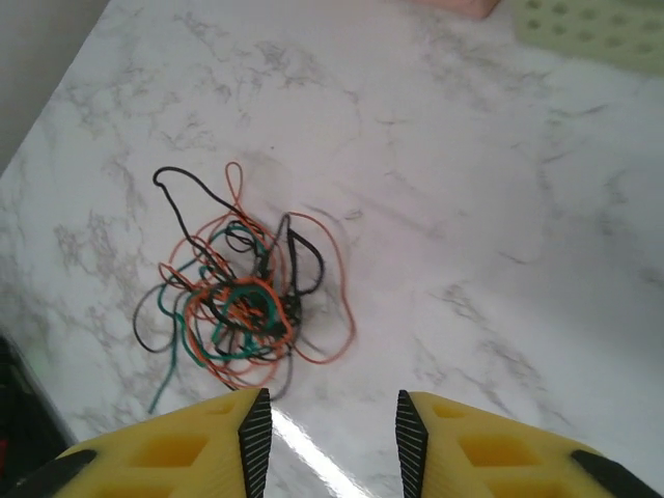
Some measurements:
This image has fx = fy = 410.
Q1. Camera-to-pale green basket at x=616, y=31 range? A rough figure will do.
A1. Approximately 207 mm.

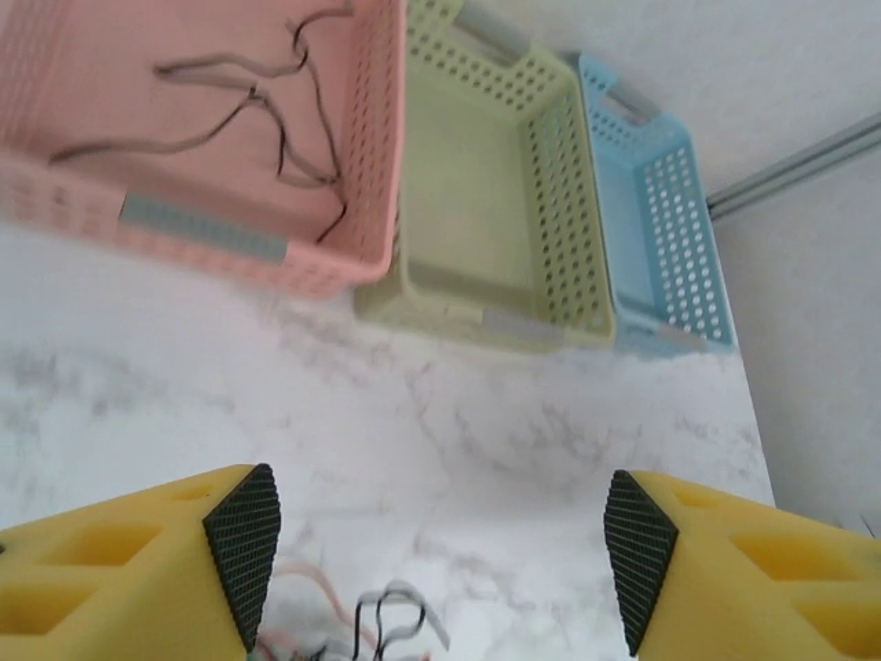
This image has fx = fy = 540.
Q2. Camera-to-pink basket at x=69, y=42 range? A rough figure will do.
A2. Approximately 332 mm.

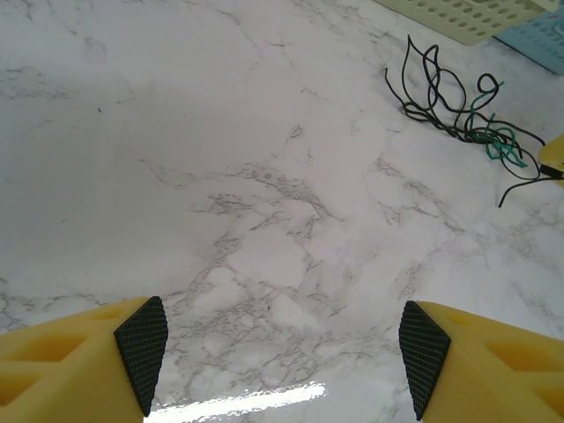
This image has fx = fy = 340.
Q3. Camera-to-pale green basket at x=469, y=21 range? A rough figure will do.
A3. Approximately 341 mm.

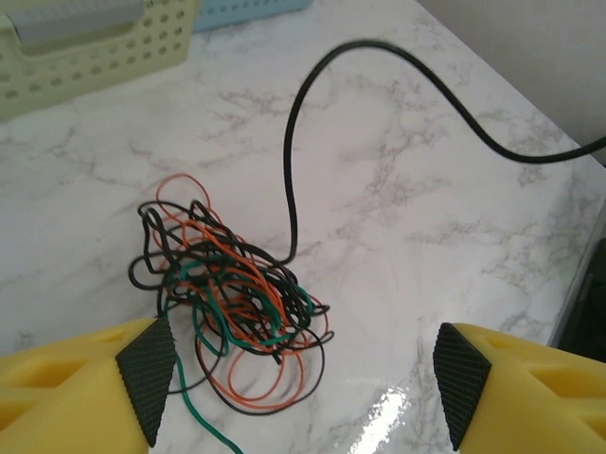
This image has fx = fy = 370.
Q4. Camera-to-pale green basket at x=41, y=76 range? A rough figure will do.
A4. Approximately 250 mm.

